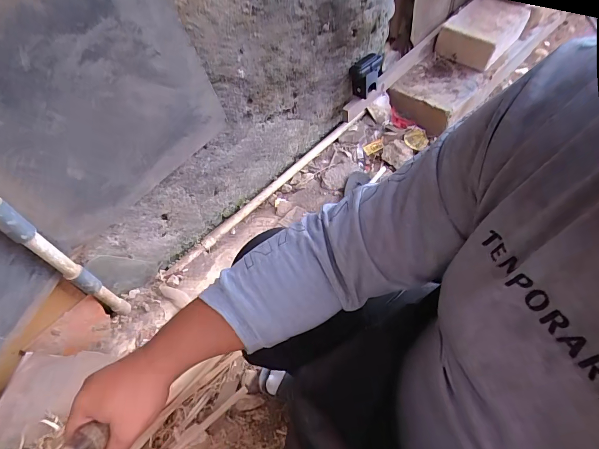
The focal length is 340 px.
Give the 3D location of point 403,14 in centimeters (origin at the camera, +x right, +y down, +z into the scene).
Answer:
(35.3, -70.9, 115.9)

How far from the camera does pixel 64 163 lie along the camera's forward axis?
58.7 centimetres

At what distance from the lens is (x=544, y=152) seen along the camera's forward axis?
0.710 ft

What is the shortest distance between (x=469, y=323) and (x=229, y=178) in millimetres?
753

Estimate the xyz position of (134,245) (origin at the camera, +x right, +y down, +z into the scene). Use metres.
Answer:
(-0.381, 0.047, 0.793)

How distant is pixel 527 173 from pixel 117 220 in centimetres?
73.7

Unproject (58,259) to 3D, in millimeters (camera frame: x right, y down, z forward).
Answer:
(-434, 63, 617)

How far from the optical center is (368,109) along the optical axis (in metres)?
1.189

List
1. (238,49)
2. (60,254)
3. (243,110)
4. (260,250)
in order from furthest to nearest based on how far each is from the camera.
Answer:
(243,110) > (238,49) > (60,254) > (260,250)

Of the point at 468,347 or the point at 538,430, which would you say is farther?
the point at 468,347

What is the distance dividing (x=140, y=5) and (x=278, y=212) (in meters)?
0.592

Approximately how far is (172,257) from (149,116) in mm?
394

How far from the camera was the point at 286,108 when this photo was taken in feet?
3.112

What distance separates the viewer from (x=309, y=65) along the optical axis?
37.71 inches

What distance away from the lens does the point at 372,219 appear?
0.330 meters

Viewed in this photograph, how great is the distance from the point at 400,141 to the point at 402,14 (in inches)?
16.98

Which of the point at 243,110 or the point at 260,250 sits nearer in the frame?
the point at 260,250

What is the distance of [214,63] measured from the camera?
694mm

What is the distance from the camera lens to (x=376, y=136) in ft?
3.813

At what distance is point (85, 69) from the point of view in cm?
52.1

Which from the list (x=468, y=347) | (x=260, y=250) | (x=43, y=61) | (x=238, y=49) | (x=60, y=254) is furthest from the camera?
(x=238, y=49)

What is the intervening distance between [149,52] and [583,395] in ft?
2.259

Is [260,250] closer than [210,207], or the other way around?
[260,250]
